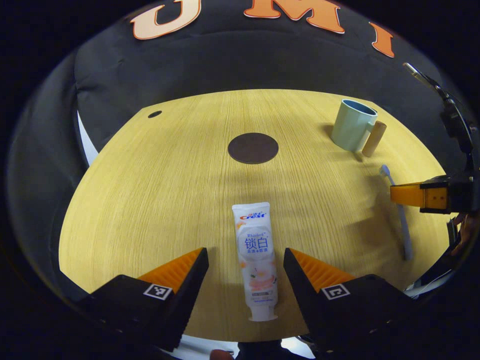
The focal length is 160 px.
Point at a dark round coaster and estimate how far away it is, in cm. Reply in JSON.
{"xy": [253, 148], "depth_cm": 29.4}
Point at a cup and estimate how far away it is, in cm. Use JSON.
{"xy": [358, 129], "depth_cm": 23.3}
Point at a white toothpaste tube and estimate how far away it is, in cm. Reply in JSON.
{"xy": [256, 253], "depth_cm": 14.8}
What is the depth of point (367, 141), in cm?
23.8
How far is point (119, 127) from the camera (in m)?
0.52
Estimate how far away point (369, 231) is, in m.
0.17
